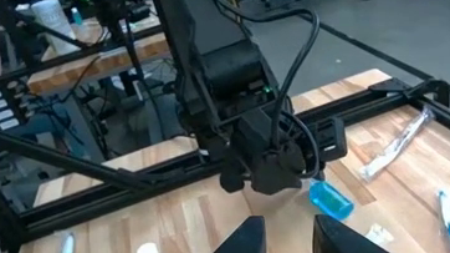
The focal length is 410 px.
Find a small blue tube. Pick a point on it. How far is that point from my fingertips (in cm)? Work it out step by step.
Where the fingertips would meet: pixel (297, 236), depth ≈ 10.9 cm
Small blue tube: pixel (327, 200), depth ≈ 55.6 cm
Ahead = object depth - fingertip depth = 55.6 - 10.9 = 44.7 cm
Right of the fingertips ≈ 8.5 cm
Down from the fingertips ≈ 2.6 cm
Distance = √(ahead² + right² + down²) = √(44.7² + 8.5² + 2.6²) = 45.6 cm
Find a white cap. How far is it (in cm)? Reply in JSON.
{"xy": [148, 252], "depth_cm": 45.6}
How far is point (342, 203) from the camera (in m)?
0.544
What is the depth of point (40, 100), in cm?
164.8
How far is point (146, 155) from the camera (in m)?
0.814
